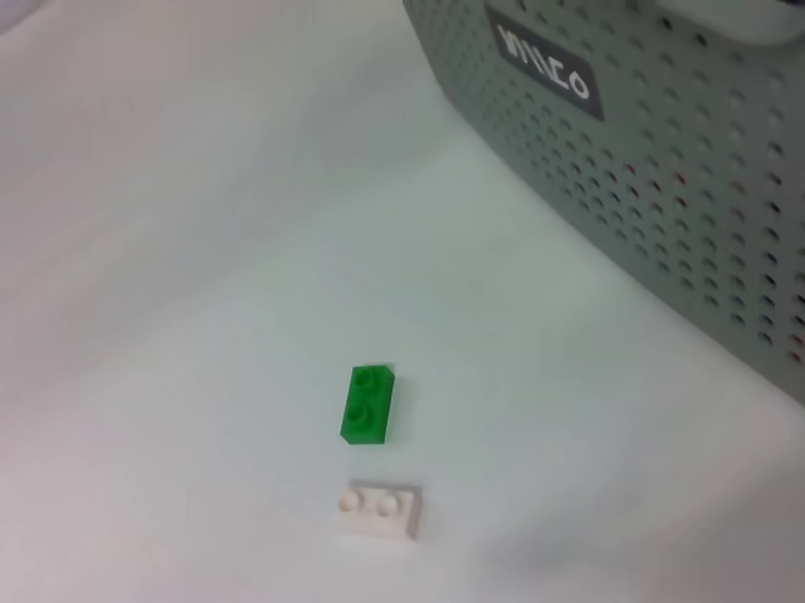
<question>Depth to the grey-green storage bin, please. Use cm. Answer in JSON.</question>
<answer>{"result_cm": 21.7}</answer>
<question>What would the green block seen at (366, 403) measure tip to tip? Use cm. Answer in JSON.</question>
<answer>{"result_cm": 3.3}</answer>
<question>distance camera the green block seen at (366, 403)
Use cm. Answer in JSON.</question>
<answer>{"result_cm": 30.6}</answer>
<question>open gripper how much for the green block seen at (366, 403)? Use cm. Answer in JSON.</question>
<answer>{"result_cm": 1.9}</answer>
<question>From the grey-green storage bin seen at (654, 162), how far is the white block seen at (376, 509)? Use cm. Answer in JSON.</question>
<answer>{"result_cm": 15.4}</answer>
